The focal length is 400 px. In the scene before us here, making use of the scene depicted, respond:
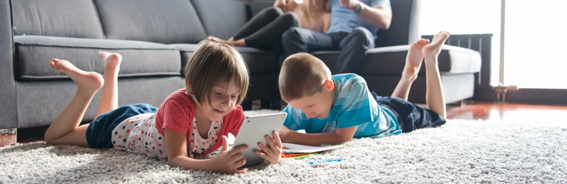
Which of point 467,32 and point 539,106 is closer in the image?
point 539,106

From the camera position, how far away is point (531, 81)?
2992 millimetres

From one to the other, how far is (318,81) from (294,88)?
74 millimetres

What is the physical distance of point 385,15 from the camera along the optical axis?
7.38 feet

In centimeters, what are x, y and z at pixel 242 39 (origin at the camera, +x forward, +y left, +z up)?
(229, 23, 30)

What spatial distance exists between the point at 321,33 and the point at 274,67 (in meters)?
0.33

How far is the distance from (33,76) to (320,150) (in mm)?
991

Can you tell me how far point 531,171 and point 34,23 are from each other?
81.8 inches

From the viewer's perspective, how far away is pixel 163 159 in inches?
38.9

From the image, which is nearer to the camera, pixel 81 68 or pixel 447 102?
pixel 81 68

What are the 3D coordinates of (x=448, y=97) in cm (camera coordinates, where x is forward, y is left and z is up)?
(205, -85, -3)

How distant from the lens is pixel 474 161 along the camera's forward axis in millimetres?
939

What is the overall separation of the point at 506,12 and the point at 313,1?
1.52 metres

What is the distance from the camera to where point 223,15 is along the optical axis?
2787 mm

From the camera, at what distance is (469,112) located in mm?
2256

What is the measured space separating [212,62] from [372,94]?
36.3 inches

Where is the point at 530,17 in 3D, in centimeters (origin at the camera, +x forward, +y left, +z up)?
(291, -179, 54)

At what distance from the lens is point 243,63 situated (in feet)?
3.00

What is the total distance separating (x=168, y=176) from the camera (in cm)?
78

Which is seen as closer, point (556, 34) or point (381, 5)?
point (381, 5)

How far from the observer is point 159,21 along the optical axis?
2.40 metres

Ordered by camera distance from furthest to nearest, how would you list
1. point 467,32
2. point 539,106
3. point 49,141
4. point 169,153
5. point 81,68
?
point 467,32 > point 539,106 > point 81,68 > point 49,141 > point 169,153

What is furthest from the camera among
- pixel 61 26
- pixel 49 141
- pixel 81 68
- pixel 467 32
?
pixel 467 32
